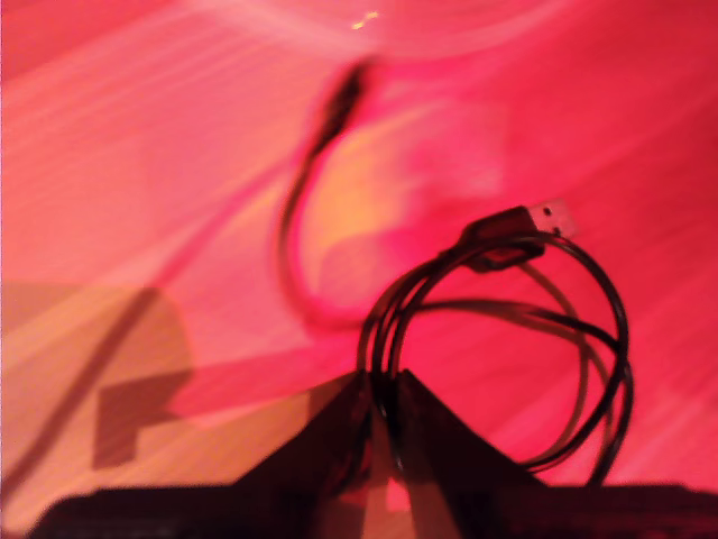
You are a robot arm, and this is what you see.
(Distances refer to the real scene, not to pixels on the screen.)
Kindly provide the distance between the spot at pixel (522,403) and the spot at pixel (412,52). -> approx. 110 mm
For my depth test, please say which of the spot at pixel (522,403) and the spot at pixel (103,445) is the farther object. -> the spot at pixel (522,403)
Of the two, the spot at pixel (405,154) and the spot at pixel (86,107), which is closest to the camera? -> the spot at pixel (86,107)
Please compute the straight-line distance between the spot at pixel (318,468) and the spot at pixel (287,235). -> approx. 73 mm
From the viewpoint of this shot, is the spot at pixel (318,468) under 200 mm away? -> yes
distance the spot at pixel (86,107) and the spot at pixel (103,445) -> approx. 85 mm
